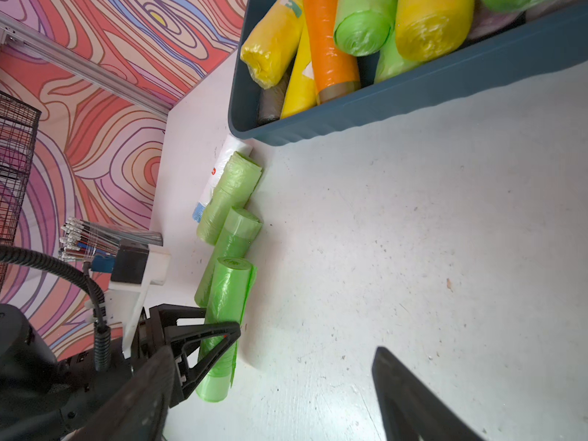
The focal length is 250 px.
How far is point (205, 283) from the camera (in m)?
0.362
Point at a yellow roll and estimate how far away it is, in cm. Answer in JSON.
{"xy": [434, 23], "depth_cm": 16.1}
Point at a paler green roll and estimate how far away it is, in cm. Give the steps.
Location: (233, 189)
Edges: (207, 242), (249, 158)
Apparent size = √((249 - 207)² + (242 - 158)²) = 94 px
Real size ≈ 13.8 cm
Distance = focal length × real size / apparent size = 250 × 13.8 / 94 = 36.7 cm
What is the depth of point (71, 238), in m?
0.477
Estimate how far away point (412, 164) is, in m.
0.227
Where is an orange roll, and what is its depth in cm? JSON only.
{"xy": [336, 75], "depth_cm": 24.5}
